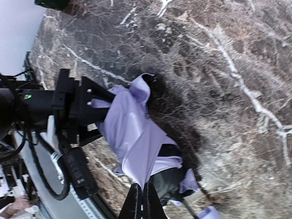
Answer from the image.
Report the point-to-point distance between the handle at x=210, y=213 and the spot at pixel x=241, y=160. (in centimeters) 7.6 cm
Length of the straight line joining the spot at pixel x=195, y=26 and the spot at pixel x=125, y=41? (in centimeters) 11.6 cm
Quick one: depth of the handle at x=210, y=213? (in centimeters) 14.9 cm
